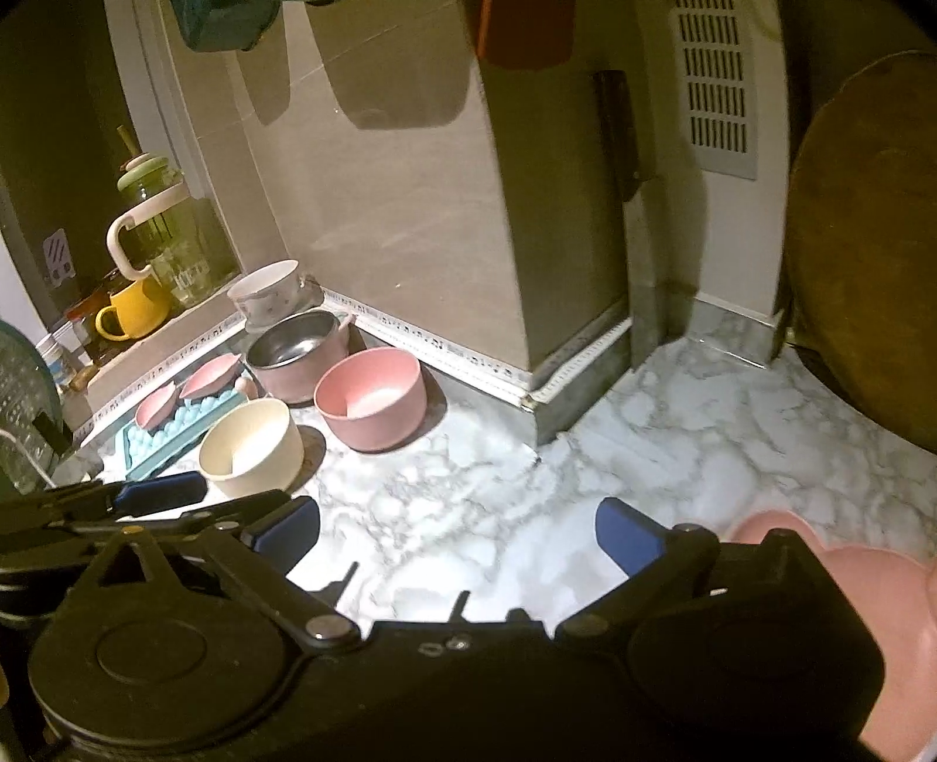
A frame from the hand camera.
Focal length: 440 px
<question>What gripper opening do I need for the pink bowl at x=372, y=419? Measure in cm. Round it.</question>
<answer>11cm</answer>
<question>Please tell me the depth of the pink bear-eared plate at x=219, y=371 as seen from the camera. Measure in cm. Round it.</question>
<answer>54cm</answer>
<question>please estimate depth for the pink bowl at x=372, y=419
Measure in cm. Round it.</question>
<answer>39cm</answer>
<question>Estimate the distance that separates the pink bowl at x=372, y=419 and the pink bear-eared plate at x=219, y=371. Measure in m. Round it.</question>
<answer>0.30m</answer>
